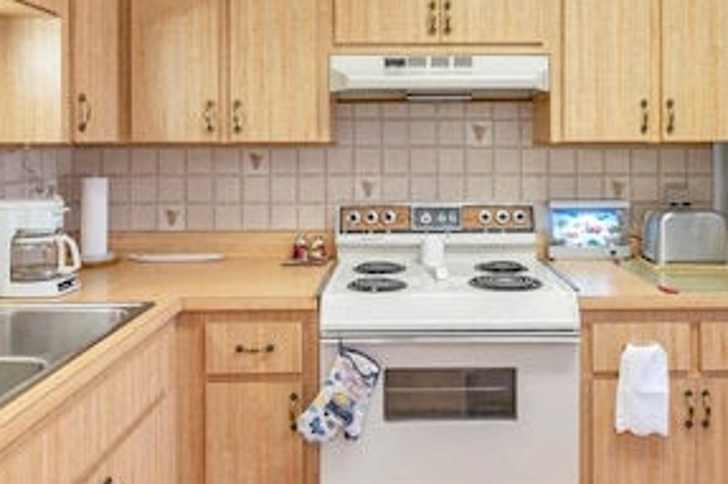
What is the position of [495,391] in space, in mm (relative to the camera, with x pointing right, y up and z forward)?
(415, -450, 2443)

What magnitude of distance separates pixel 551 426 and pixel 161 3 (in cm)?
196

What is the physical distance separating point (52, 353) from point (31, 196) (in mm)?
932

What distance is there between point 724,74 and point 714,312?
87 centimetres

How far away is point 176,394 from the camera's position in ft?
8.24

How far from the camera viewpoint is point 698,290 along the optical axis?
8.19ft

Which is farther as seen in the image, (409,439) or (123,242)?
(123,242)

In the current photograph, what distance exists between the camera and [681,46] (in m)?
2.66

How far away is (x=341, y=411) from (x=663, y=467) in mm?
1044

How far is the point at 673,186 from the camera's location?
3.05 m

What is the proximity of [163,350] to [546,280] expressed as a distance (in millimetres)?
1267

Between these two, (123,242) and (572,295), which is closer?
(572,295)

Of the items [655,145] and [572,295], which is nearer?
[572,295]

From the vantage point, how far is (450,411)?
2.45 metres

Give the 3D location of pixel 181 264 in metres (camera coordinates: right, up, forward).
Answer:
(-0.69, -0.07, 3.05)

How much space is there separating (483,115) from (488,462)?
1.33m

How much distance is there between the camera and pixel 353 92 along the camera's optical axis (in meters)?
2.83

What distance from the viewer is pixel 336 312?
244 centimetres

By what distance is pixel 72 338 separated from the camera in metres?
2.22

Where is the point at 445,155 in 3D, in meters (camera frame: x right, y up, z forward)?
(0.33, 0.36, 3.08)

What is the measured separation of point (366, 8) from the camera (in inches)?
106
